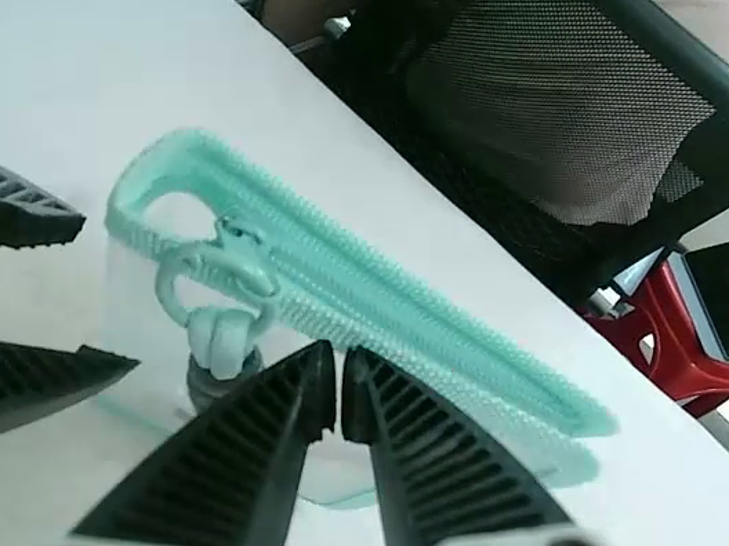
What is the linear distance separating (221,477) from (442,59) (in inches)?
26.53

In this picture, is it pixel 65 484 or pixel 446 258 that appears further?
pixel 446 258

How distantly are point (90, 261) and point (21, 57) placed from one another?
164mm

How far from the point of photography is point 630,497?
43.7 centimetres

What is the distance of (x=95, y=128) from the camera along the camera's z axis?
40.6cm

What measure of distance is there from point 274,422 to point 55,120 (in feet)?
1.167

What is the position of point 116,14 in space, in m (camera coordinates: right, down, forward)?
(-0.188, -0.197, 0.483)

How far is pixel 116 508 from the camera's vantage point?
88mm

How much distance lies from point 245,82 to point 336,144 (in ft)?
0.287

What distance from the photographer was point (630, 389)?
51.0 cm

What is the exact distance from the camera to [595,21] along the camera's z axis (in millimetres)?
590

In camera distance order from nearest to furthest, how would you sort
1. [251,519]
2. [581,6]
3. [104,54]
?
[251,519] < [104,54] < [581,6]

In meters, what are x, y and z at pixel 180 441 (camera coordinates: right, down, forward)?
(-0.030, 0.028, 0.103)

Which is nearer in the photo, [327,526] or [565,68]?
[327,526]

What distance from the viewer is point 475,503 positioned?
0.093 meters

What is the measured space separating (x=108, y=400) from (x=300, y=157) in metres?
0.248

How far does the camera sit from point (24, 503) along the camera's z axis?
0.265 meters

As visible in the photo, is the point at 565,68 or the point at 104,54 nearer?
the point at 104,54

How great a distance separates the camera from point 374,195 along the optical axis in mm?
504

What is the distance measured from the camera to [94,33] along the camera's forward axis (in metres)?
0.459

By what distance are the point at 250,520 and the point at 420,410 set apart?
41 millimetres

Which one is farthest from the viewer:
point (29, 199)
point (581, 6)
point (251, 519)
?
point (581, 6)

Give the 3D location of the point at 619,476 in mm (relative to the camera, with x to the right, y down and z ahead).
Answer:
(183, 147, 444)
